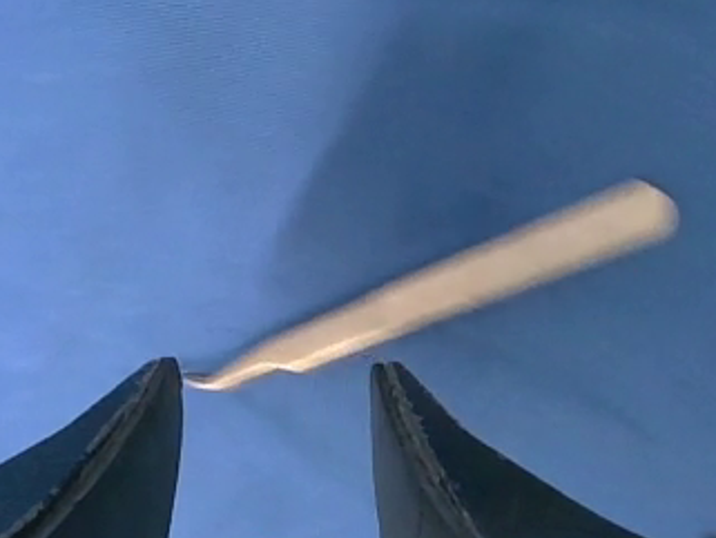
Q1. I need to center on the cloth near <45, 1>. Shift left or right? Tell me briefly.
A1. To line up with the cloth near <45, 1>, the gripper must shift left.

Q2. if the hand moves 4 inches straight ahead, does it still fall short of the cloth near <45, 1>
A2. no

